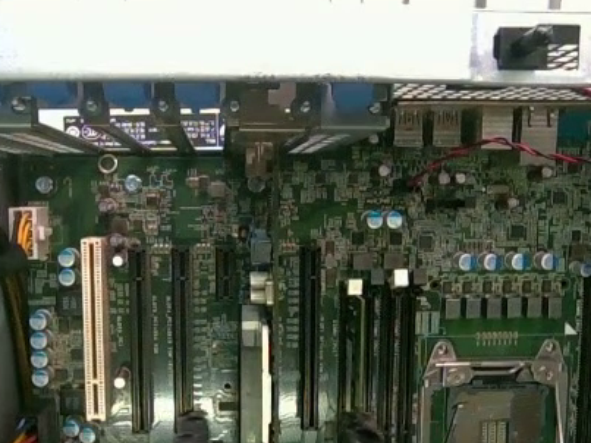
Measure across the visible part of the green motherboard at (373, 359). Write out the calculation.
Actual size ≈ 27.1 cm
Edges: (42, 385), (583, 343)
Size in pixels = √((583 − 42)² + (385 − 343)²) = 543 px
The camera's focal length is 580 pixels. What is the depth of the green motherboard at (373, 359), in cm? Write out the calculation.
Distance from the camera = focal length × actual size ÷ size in pixels = 580 × 27.1 ÷ 543 = 28.9 cm
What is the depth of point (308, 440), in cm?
28.9
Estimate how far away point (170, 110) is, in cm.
16.5
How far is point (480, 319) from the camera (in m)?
0.287
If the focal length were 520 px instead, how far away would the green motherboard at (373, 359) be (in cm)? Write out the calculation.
Distance from the camera = focal length × actual size ÷ size in pixels = 520 × 27.1 ÷ 543 = 26.0 cm
